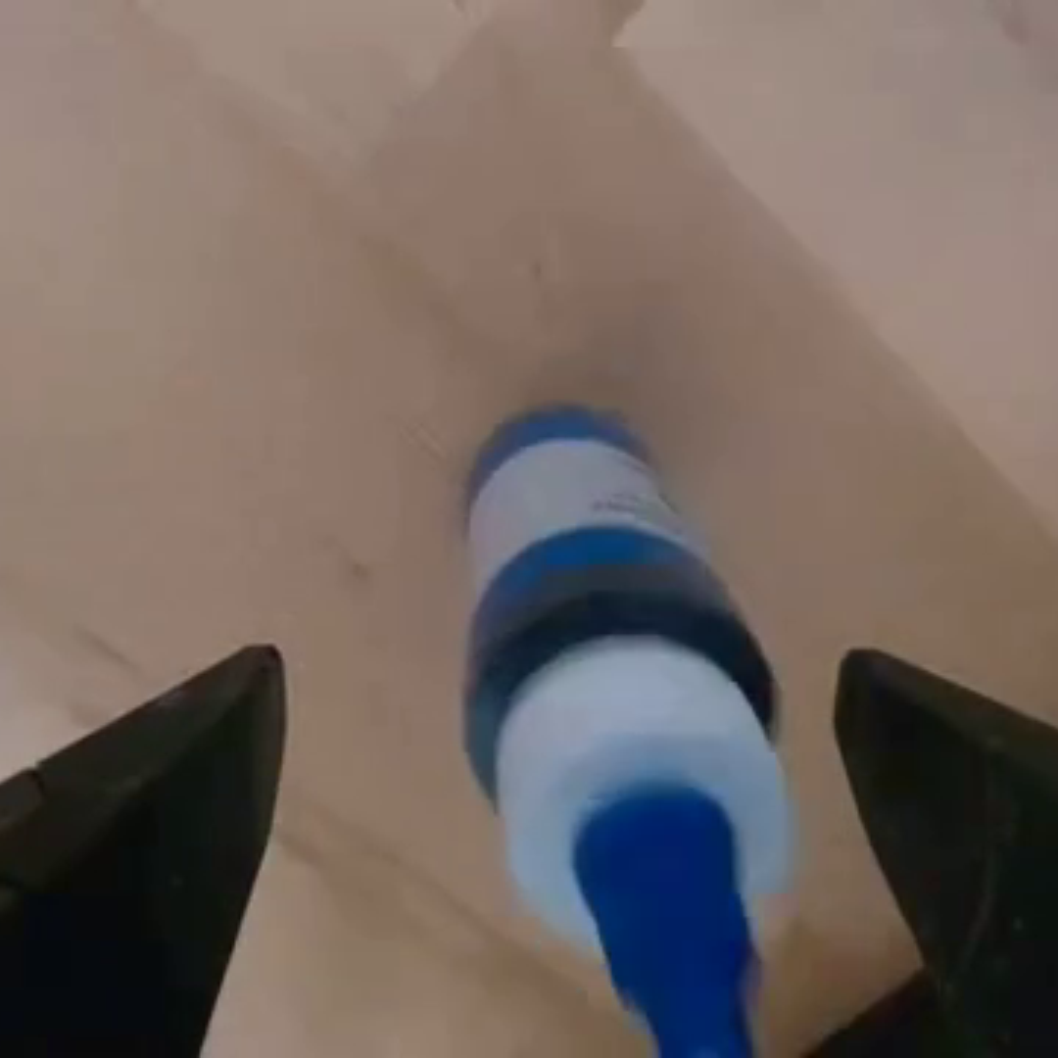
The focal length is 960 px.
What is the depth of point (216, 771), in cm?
8.0
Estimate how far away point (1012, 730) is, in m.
0.084
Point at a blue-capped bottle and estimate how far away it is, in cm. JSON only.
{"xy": [603, 662], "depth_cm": 9.8}
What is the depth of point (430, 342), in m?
0.170
